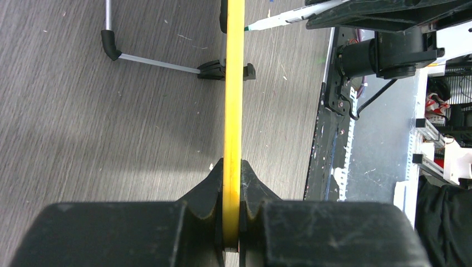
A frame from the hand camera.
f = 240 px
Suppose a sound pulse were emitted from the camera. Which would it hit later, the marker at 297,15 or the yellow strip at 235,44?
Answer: The marker
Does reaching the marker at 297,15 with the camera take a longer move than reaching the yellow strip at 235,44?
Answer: Yes
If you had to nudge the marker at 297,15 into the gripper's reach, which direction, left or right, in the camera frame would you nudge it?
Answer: Left
